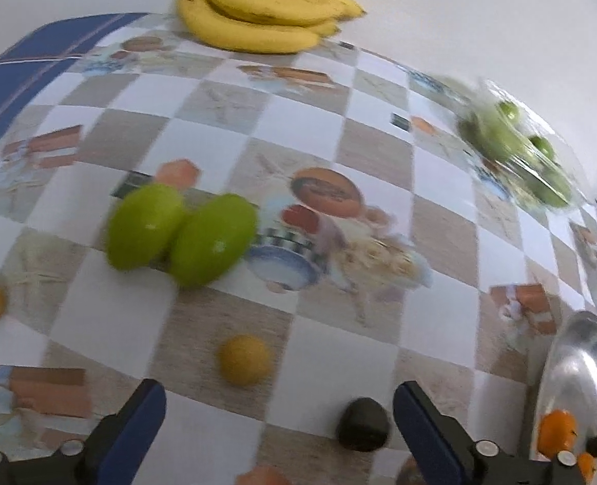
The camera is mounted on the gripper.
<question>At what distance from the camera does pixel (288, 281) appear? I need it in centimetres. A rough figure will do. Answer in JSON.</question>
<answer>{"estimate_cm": 18}</answer>
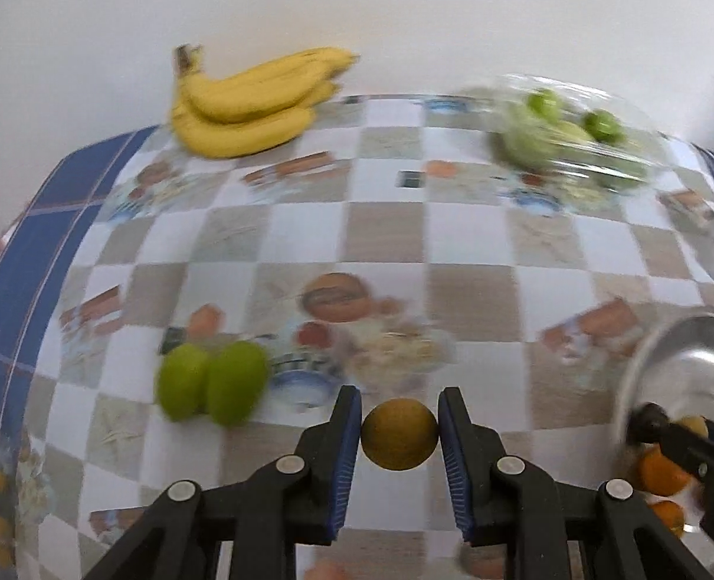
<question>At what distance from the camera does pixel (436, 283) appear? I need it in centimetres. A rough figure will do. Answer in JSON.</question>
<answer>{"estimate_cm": 26}</answer>
